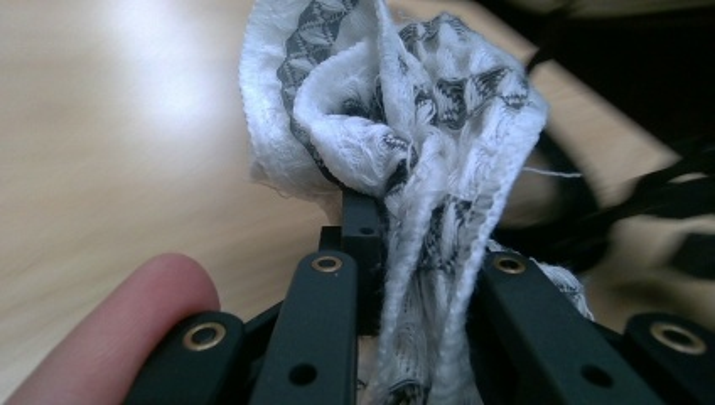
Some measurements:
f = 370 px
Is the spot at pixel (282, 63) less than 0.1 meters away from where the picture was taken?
nope

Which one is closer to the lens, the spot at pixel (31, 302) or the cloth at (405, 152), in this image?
the cloth at (405, 152)

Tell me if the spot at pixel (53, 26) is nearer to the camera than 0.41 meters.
yep

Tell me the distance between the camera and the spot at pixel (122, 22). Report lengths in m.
around 0.260 meters

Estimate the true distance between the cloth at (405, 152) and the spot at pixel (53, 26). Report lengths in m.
around 0.269 meters

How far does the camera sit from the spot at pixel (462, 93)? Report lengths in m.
around 0.092 meters

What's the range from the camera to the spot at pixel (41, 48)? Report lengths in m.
around 0.214 meters

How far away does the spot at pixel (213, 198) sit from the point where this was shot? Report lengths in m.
around 0.186 meters

